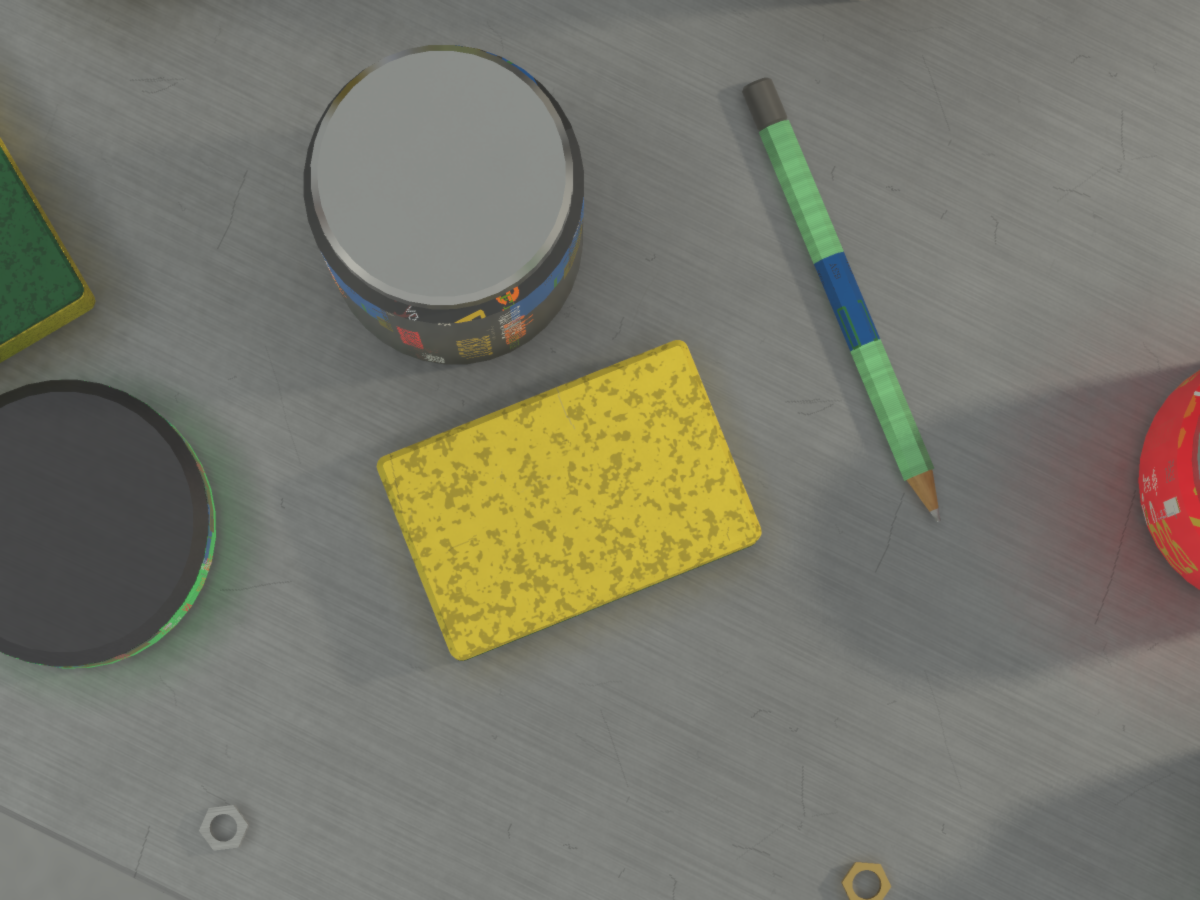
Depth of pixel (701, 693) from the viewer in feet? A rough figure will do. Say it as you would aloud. Four feet.
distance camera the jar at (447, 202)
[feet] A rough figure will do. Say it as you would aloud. Four feet.
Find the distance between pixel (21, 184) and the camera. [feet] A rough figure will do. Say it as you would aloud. Four feet.
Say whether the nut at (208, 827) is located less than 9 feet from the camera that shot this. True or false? True.
